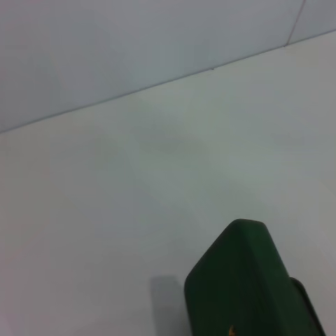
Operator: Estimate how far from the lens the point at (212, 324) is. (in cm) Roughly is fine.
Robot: 22
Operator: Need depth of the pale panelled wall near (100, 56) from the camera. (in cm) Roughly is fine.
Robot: 35
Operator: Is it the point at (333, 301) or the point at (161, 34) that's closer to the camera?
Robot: point at (333, 301)
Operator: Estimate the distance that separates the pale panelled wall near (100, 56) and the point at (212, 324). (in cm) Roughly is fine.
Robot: 23
